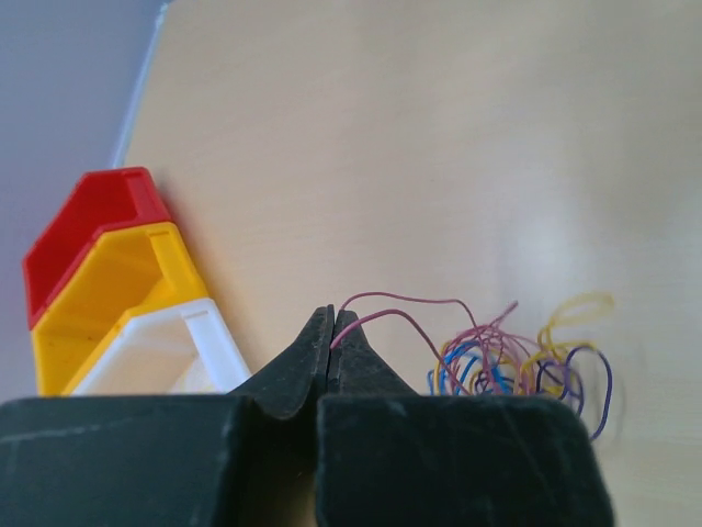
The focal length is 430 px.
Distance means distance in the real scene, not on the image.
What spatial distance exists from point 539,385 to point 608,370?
36mm

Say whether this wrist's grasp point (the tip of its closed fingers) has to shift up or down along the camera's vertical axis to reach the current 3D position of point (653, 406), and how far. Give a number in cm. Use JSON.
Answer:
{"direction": "down", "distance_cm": 5.3}

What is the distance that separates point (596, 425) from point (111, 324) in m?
0.476

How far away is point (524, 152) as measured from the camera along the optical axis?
0.291 m

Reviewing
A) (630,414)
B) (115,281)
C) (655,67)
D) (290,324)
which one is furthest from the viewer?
(115,281)

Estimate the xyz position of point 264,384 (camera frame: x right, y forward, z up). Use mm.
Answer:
(-17, 83, -22)

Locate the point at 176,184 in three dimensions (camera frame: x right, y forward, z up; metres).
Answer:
(-0.218, 0.522, 0.103)

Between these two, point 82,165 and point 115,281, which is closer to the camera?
point 115,281

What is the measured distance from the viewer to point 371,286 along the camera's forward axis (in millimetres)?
326

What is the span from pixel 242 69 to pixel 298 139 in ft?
0.553

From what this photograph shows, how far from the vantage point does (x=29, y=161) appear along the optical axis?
1.801 feet

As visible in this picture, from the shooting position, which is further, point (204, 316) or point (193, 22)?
point (193, 22)

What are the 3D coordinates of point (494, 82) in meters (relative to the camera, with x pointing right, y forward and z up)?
(0.105, 0.320, 0.140)

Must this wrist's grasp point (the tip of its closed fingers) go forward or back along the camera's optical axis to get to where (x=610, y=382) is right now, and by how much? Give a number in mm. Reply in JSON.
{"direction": "forward", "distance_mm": 77}

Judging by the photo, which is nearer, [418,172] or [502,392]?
[502,392]

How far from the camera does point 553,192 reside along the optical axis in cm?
27.3

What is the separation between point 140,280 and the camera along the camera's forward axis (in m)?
0.463

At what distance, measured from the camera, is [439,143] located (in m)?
0.331

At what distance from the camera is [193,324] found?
359mm

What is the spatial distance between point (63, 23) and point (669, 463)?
81.1cm

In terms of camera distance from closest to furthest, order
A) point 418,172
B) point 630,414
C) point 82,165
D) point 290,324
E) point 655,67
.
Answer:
point 630,414, point 655,67, point 418,172, point 290,324, point 82,165

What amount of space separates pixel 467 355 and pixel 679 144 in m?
0.171

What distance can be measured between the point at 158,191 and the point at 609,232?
499 millimetres

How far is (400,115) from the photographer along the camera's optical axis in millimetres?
360

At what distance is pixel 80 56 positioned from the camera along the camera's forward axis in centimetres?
61.2

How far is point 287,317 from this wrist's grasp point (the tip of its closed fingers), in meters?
0.219

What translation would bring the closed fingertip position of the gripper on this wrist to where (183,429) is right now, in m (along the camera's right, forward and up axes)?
(-0.007, -0.117, 0.004)
